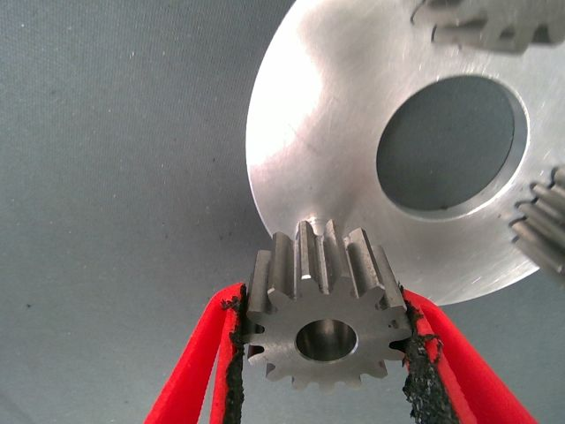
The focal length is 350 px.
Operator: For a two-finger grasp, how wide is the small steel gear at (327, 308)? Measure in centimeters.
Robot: 3.6
